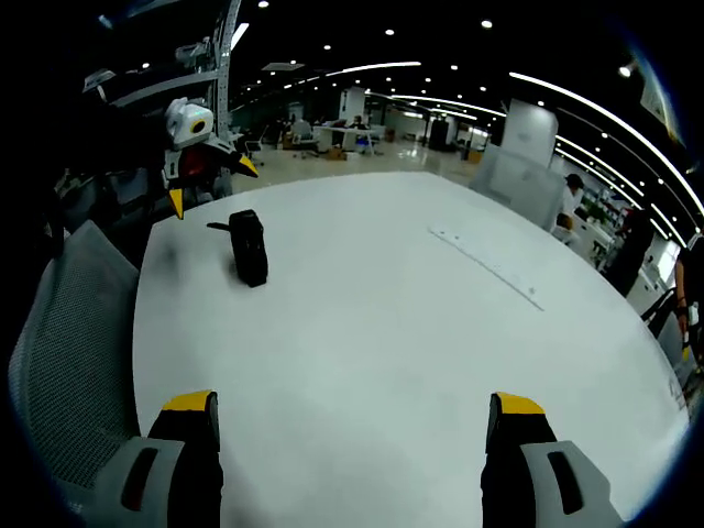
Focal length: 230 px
Input: Tell me how far into the scene the spot at <329, 166> sits, measured from the camera. Measure in m.
Output: 3.24
Input: What's farther from the viewpoint: the spot at <483, 132> or the spot at <447, 207>?
Output: spot at <483, 132>
Input: Please compute the straight-line distance between the spot at <319, 136> and the spot at <270, 89>. Measure in m.
Output: 2.24
Input: What's the depth to the spot at <270, 89>? Measure in m.
Output: 3.85
Input: Is the spot at <276, 166> at a shallower depth than the spot at <251, 367>? Yes or no?
Output: no
